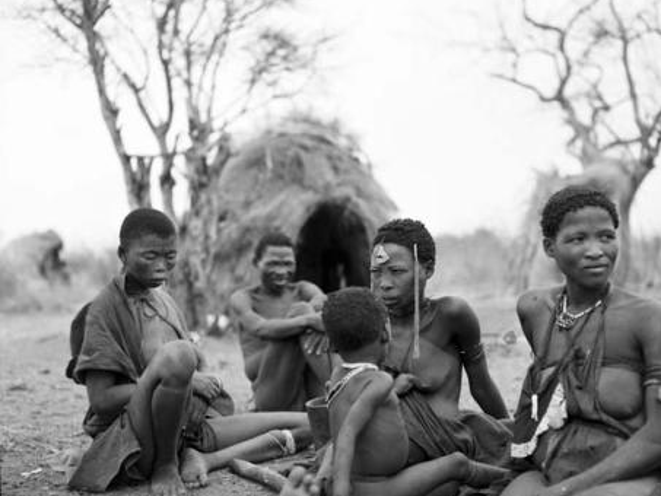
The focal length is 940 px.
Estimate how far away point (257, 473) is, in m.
4.10
